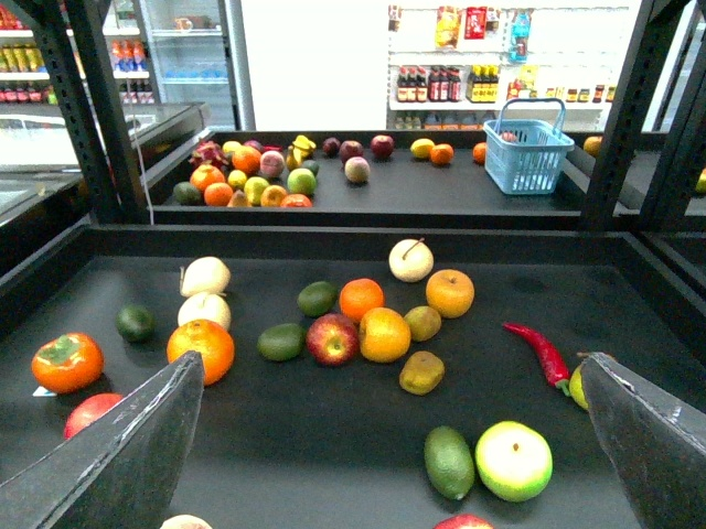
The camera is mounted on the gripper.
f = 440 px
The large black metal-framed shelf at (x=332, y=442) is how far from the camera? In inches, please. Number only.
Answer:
22.7
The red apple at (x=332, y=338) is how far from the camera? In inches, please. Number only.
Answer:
26.2
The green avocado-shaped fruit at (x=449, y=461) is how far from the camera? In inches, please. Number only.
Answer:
19.8
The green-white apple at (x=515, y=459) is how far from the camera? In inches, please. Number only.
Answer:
19.3
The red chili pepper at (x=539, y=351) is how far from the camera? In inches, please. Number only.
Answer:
27.7
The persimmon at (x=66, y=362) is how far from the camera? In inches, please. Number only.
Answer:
24.4
